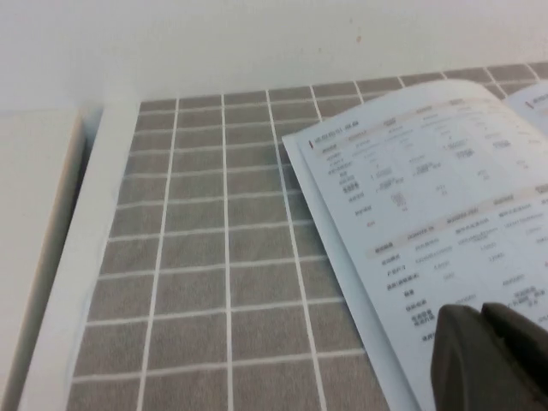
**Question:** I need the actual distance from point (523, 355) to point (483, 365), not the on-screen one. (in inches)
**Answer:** 0.4 in.

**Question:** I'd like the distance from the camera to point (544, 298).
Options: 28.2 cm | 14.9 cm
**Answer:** 28.2 cm

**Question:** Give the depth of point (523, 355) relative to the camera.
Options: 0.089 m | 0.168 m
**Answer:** 0.089 m

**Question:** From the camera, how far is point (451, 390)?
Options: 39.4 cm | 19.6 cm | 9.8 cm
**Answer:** 9.8 cm

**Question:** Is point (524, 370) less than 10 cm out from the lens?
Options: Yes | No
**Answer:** Yes

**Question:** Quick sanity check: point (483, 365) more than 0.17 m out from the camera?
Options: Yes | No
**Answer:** No

